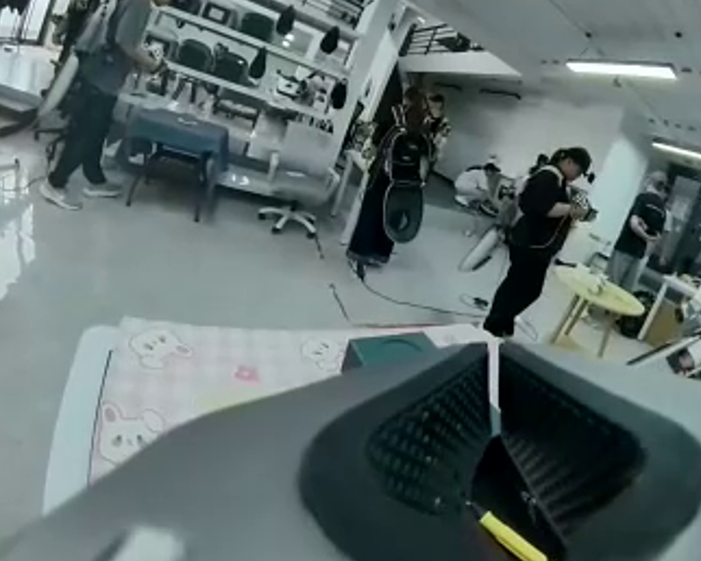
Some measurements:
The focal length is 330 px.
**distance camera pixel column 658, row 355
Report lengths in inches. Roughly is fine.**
10

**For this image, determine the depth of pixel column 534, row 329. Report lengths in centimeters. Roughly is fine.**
247

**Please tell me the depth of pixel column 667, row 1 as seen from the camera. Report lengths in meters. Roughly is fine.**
0.99

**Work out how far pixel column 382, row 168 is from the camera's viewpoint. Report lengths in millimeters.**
2403

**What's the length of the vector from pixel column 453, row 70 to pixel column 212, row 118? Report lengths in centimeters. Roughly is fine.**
329

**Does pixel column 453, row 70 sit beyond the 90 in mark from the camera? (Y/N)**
Y

